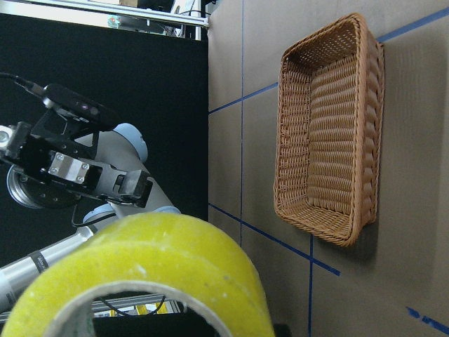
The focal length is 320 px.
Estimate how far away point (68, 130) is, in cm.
44.5
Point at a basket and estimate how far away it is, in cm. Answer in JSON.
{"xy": [331, 77], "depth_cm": 60.1}
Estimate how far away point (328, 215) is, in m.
0.594
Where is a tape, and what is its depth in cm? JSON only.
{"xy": [175, 255], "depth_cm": 9.7}
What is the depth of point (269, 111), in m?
0.870
